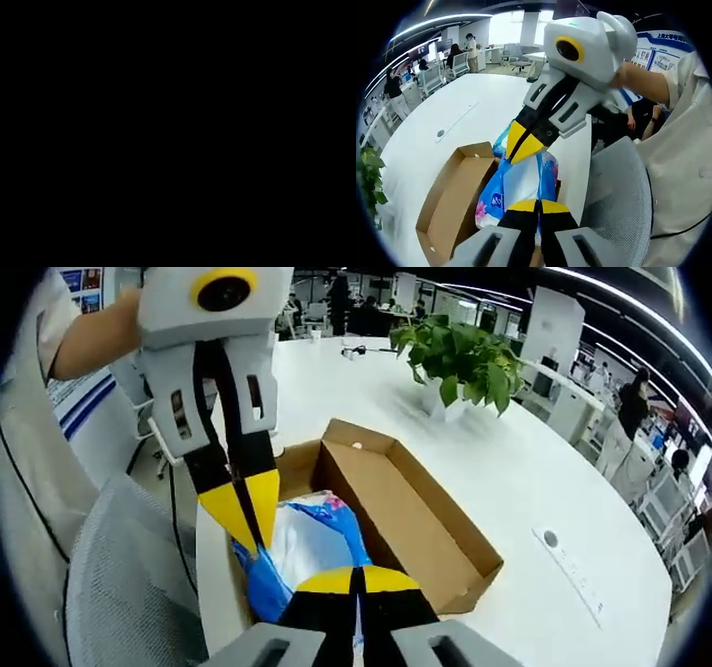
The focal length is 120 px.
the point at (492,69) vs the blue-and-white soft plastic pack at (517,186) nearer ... the blue-and-white soft plastic pack at (517,186)
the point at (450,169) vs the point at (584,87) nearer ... the point at (584,87)
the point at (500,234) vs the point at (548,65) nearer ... the point at (500,234)
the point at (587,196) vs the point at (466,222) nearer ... the point at (466,222)
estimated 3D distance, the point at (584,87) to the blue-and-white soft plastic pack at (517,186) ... 13.1 cm
